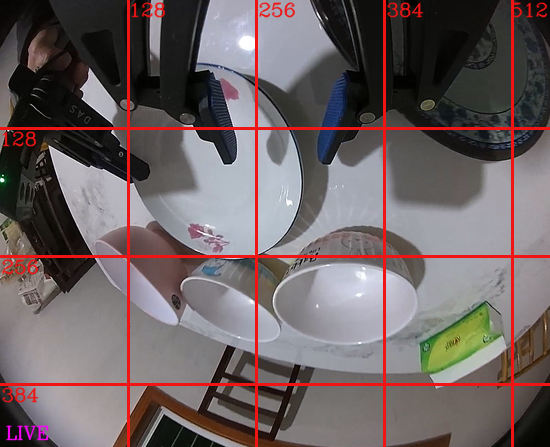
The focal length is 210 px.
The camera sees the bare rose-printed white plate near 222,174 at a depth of seven inches.
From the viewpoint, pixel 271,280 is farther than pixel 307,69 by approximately three inches.
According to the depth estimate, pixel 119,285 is ten inches from the camera.
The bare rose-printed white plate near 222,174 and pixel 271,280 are four inches apart.
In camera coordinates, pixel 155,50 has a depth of five inches.
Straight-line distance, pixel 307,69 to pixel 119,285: fourteen inches.
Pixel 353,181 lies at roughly six inches from the camera.
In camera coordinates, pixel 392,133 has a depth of five inches.
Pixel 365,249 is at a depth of five inches.
